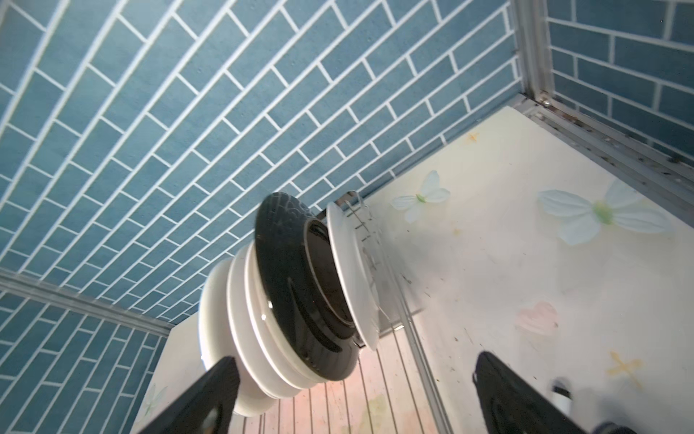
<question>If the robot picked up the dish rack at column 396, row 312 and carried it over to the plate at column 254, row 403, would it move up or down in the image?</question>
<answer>Down.</answer>
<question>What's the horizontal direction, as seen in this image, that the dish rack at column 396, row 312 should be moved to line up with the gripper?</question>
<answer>Left.</answer>
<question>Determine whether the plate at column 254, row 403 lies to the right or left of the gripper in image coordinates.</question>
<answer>Left.</answer>
